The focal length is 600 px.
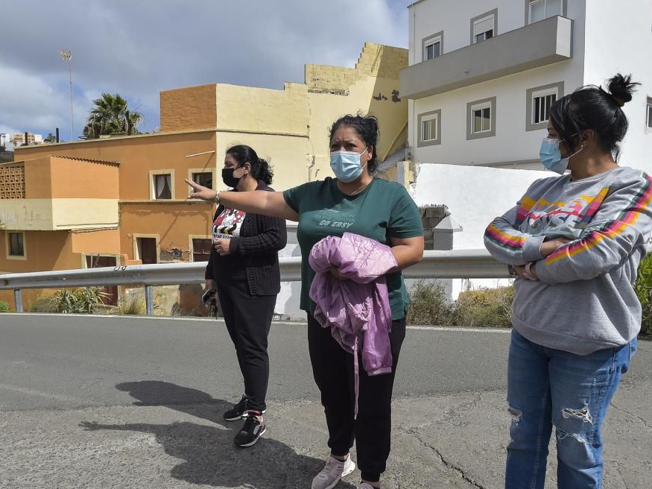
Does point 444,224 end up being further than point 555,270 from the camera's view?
Yes

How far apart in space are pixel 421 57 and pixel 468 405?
2408cm

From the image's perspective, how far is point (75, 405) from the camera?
4391 millimetres

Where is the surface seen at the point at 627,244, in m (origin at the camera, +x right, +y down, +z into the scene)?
(1.07, 0.00, 2.22)

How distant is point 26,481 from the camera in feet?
10.3

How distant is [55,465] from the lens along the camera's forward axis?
3330mm

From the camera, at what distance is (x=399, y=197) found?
290 cm

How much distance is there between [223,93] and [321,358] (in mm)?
23291

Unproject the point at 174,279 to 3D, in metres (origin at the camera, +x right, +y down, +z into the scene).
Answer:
(-2.33, 0.53, 8.99)

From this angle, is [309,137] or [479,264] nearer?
[479,264]

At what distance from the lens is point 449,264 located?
7.47 meters

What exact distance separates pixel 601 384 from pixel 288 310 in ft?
27.9

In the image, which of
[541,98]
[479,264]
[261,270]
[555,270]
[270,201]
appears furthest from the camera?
[541,98]

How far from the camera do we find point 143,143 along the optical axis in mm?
27184

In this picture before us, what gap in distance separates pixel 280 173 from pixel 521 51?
10.6 metres

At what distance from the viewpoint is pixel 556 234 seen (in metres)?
2.30

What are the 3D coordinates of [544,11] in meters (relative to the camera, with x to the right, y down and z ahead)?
(7.48, -8.02, 21.60)

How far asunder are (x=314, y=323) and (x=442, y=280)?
7.28 m

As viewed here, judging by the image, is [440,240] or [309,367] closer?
[309,367]

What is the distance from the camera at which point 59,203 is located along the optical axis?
26612 millimetres

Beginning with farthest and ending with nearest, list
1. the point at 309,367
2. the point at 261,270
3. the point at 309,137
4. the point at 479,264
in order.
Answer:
the point at 309,137 > the point at 479,264 > the point at 309,367 > the point at 261,270

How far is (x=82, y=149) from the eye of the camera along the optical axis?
28801 millimetres

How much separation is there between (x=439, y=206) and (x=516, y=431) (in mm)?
10604
